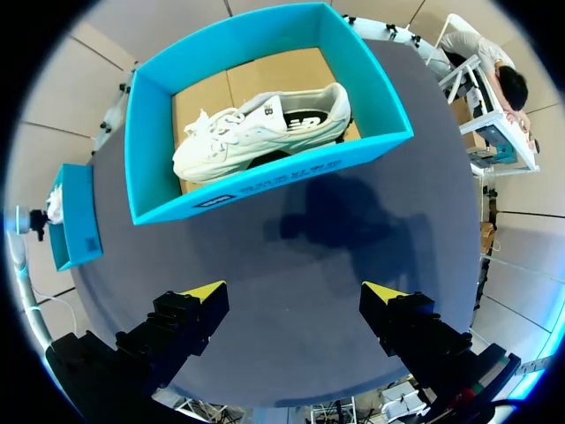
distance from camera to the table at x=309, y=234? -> 0.319 m
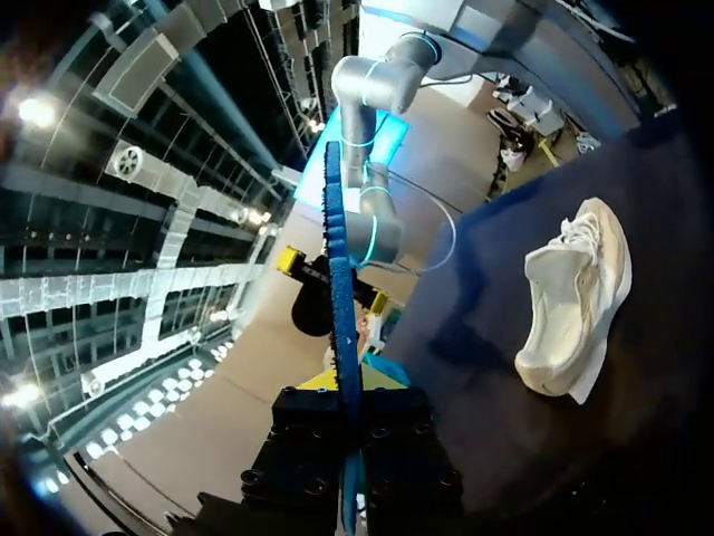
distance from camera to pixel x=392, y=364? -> 0.741 m
